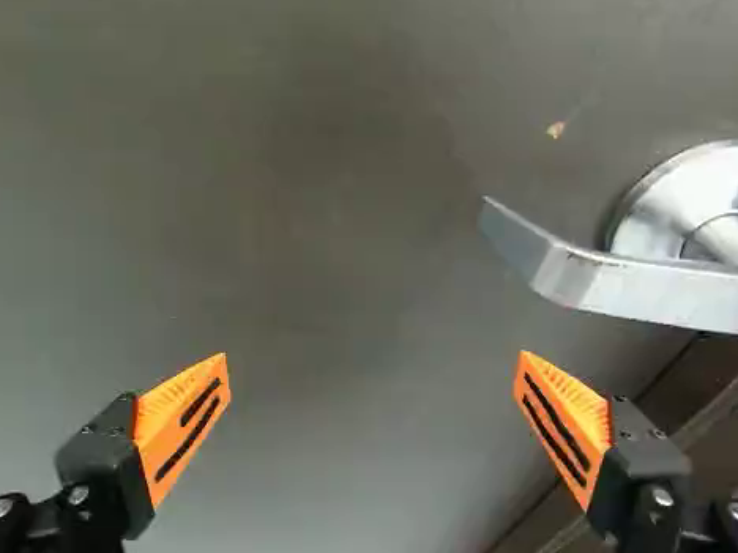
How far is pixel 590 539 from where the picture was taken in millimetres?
315

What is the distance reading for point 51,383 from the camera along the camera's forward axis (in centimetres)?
26.9

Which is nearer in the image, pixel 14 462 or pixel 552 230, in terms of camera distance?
pixel 552 230

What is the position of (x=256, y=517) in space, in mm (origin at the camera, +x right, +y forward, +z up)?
(-118, 390, -252)

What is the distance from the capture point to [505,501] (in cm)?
37.6

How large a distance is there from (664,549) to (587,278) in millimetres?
80

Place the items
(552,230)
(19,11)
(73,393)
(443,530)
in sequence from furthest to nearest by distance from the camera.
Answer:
(443,530), (73,393), (552,230), (19,11)

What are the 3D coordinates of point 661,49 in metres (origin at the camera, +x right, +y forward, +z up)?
(0.117, 0.150, 0.091)

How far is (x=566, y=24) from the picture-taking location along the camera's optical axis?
0.476 feet

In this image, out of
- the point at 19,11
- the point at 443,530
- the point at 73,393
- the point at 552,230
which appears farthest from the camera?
the point at 443,530

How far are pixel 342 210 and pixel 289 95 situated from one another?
0.06 meters

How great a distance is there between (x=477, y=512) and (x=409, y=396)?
213 millimetres

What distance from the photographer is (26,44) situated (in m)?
0.14

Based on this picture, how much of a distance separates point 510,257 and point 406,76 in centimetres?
8.6

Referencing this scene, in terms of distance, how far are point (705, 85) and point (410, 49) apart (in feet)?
0.42

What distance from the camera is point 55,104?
0.16m

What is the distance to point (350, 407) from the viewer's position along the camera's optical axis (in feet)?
0.92

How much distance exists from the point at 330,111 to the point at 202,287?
0.404ft

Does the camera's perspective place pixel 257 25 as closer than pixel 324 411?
Yes

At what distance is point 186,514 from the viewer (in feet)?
1.26

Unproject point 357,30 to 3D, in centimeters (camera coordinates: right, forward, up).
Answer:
(-0.5, 14.5, 9.5)

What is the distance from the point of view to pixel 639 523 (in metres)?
0.10
